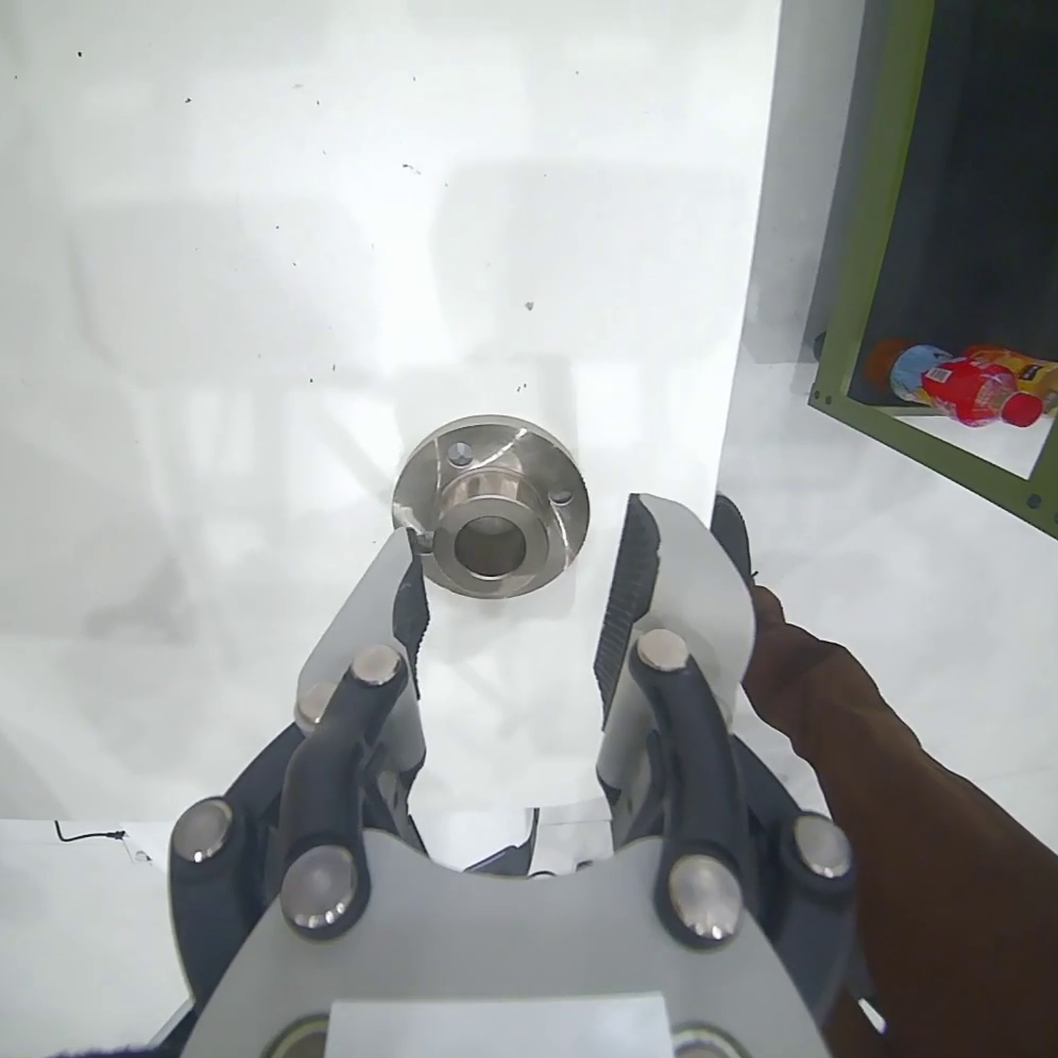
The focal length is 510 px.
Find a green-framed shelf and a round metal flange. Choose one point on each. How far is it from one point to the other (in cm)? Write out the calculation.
Green-framed shelf: at (852, 265), depth ≈ 55.9 cm
Round metal flange: at (491, 507), depth ≈ 13.1 cm
Difference across the image ≈ 49.9 cm
Depth difference = 55.9 - 13.1 = 42.8 cm
Total distance = √(difference across the image² + depth difference²) = √(49.9² + 42.8²) = 65.7 cm
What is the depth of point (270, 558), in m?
0.164
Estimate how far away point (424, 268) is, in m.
0.124
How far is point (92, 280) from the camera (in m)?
0.122
